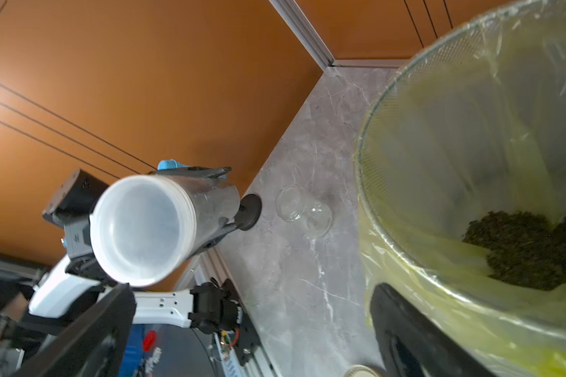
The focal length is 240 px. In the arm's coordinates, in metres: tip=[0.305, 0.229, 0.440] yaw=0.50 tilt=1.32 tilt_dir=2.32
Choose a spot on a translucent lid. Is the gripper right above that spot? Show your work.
Translucent lid: pixel (142, 218)
Spot straight below the gripper: (476, 375)
Offset right in the image ≈ -0.051 m
Offset up in the image ≈ 0.039 m
Image right, in the arm's axes = (cos(yaw), sin(yaw)) = (cos(0.50), sin(0.50)) = (0.878, 0.479)
Image up, in the arm's axes = (-sin(yaw), cos(yaw)) = (-0.479, 0.878)
Move = offset right × image right + offset up × image up = -0.051 × (0.878, 0.479) + 0.039 × (-0.479, 0.878) = (-0.063, 0.010) m
Target = tip + move = (0.305, 0.229) + (-0.063, 0.010) = (0.242, 0.239) m
Distance to move = √((-0.063)² + 0.010²) = 0.064 m
Lined up (within 0.02 m)? 0.064 ≥ 0.02, so no
